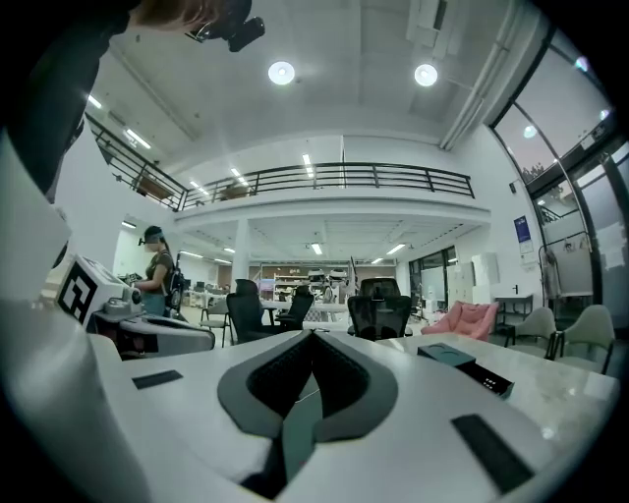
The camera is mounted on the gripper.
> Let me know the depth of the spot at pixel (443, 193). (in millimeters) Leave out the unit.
2303
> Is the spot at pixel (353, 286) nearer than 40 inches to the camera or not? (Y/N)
N.
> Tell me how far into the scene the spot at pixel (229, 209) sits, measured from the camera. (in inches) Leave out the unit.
113.4
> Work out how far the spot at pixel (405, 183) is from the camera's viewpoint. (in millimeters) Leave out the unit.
2709
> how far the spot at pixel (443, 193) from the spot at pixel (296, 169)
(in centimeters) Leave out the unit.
319.9
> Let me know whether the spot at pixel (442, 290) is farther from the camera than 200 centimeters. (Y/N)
Y.
